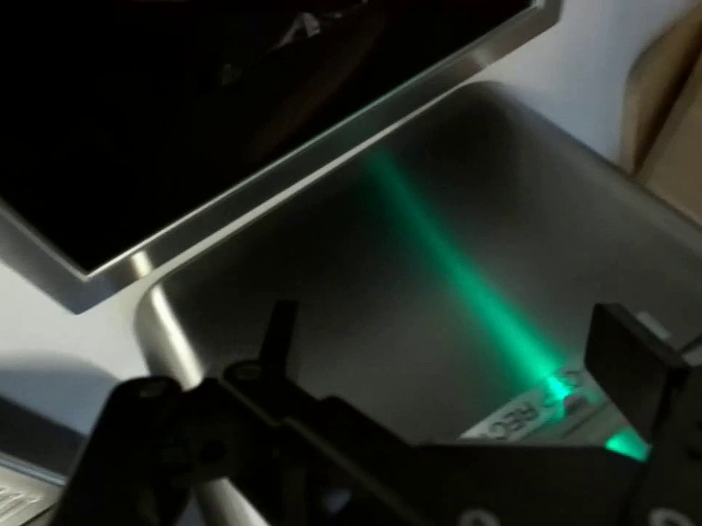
Seen from the camera, the spot at (197, 305) lies further off than the spot at (241, 371) by about 0.142 meters.
The additional distance from the camera to the spot at (197, 215), beyond the spot at (695, 443), is 0.162 meters.
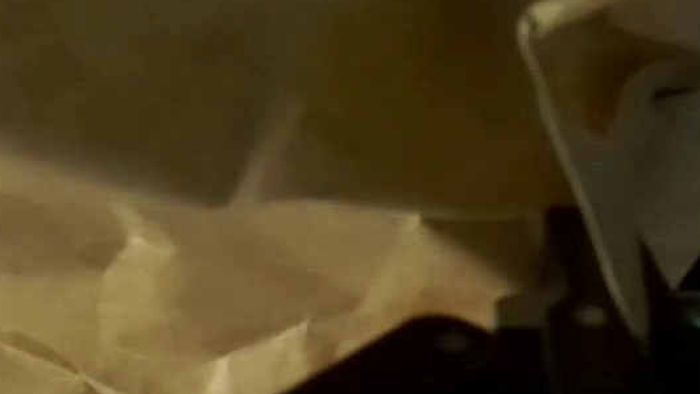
Seen from the camera, the spot at (549, 241) lies further off than the spot at (551, 388) by about 0.053 meters.
The additional distance from the camera to the spot at (516, 200), beyond the spot at (546, 340), is 0.039 meters.
